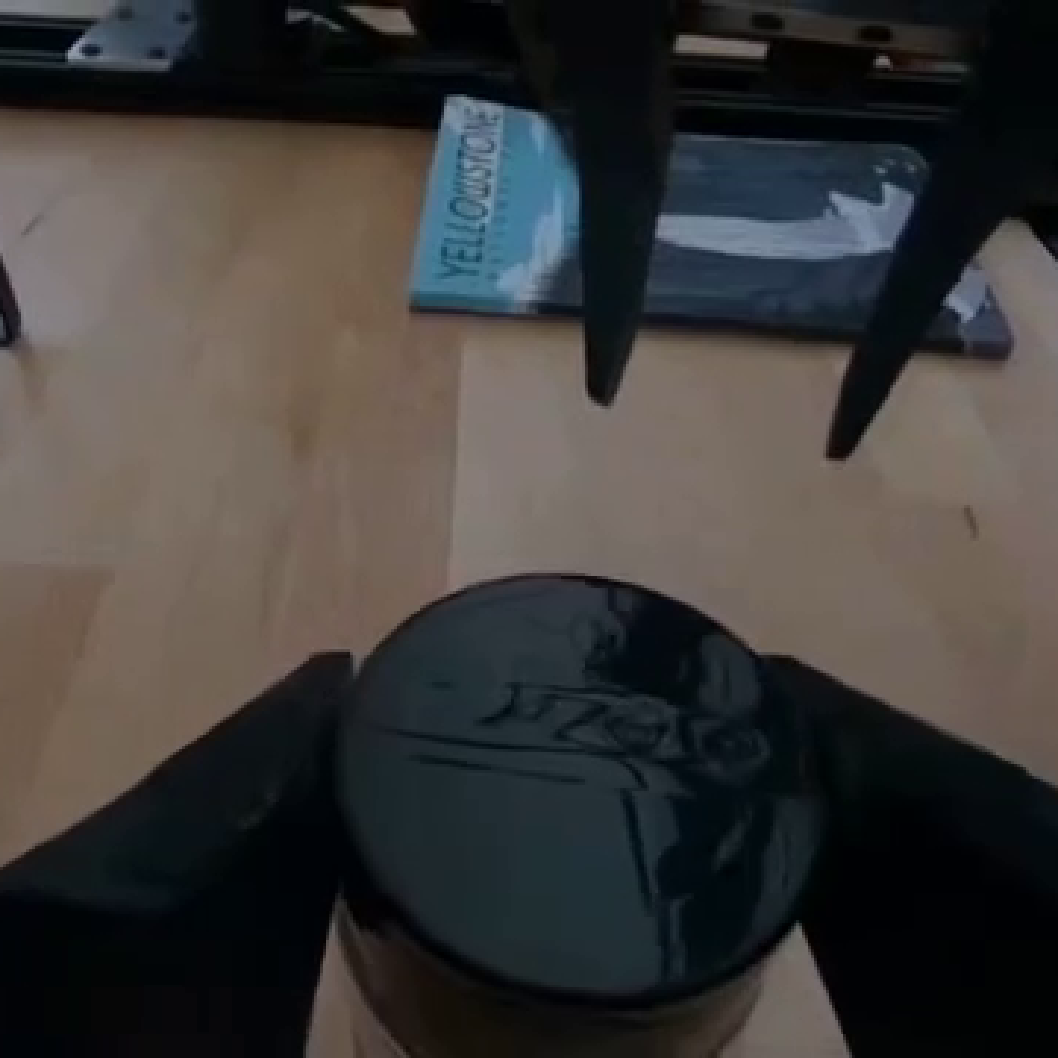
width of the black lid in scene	4.2 centimeters.
